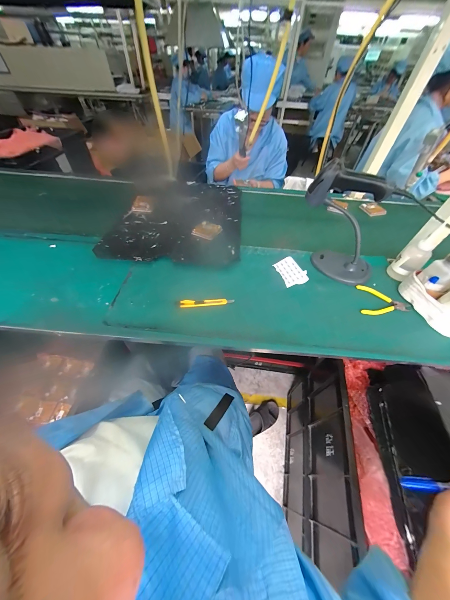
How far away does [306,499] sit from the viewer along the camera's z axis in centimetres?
63.0

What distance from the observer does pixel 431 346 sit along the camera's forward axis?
0.453 m

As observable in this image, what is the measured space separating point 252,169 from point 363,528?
1468 mm

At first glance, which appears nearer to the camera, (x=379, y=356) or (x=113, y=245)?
(x=379, y=356)

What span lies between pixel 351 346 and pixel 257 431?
0.779 m

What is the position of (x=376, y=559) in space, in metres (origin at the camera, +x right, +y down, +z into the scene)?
(0.191, 0.327, 0.254)

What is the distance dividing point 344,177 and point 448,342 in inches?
17.56

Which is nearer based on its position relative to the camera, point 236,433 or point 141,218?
point 236,433

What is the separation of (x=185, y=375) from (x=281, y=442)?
71.9cm

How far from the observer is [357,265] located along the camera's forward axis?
0.581m

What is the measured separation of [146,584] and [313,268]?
0.621 meters

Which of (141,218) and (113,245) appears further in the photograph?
(141,218)

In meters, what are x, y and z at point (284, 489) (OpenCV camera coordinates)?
(0.253, 0.810, 0.863)

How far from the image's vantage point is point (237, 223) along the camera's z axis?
0.738 m

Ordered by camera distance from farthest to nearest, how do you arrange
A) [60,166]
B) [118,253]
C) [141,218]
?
[60,166] → [141,218] → [118,253]

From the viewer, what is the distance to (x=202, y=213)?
0.782 m

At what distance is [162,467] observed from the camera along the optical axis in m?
0.192

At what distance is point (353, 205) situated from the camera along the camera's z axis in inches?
34.97

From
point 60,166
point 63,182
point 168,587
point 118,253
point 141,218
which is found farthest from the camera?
point 60,166

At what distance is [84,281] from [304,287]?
1.969 ft

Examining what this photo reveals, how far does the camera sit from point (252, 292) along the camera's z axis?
1.763 feet

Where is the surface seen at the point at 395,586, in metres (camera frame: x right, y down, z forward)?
(0.188, 0.315, 0.223)

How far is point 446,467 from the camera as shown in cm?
38.6
